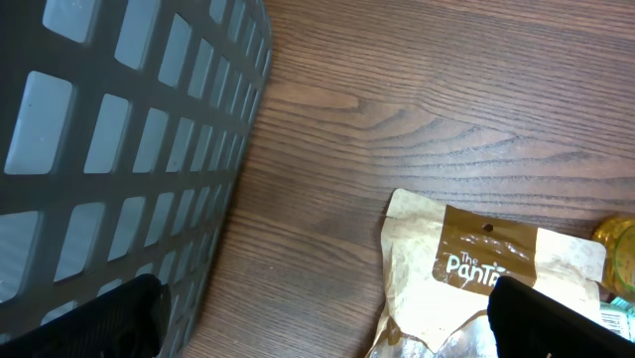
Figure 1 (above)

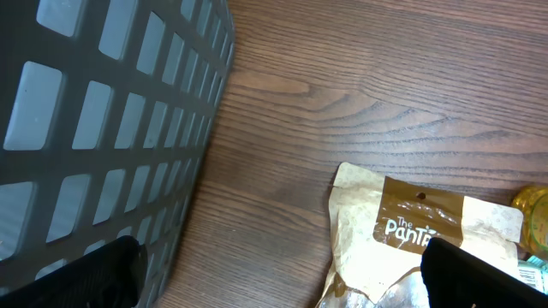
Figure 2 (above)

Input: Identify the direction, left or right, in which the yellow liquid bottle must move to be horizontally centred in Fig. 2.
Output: left
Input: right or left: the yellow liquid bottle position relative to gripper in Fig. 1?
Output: right
